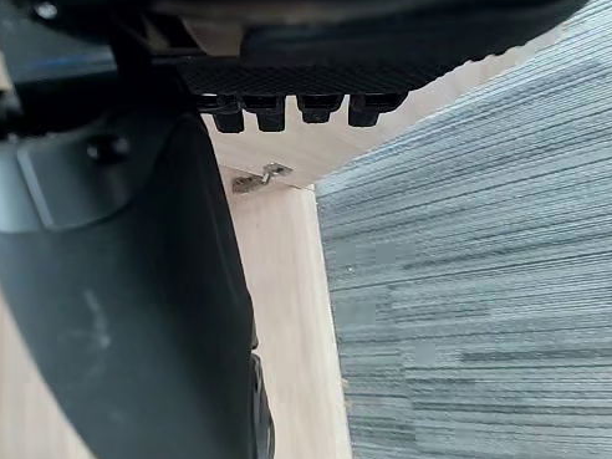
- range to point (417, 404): 62 cm.
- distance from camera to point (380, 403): 66 cm.
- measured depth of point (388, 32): 5 cm.
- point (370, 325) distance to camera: 68 cm.
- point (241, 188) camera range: 65 cm.
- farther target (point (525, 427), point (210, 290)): Point (525, 427).
